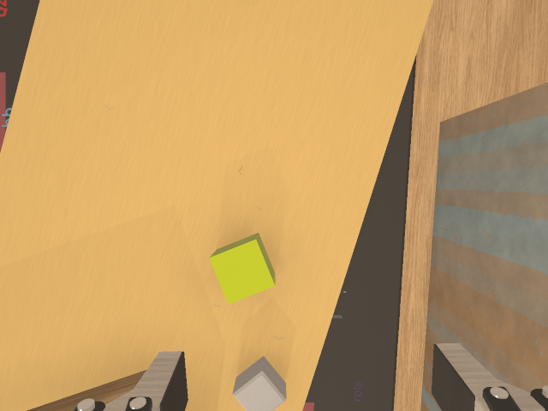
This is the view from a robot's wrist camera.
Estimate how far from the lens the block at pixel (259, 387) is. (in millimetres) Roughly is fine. 216 millimetres
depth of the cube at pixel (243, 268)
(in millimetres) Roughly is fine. 207 millimetres
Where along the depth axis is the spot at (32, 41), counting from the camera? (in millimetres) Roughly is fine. 228 millimetres
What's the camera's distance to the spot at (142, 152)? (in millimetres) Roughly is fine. 231 millimetres
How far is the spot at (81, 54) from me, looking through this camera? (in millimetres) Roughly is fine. 228 millimetres
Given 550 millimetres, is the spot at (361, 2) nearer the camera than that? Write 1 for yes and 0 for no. 1
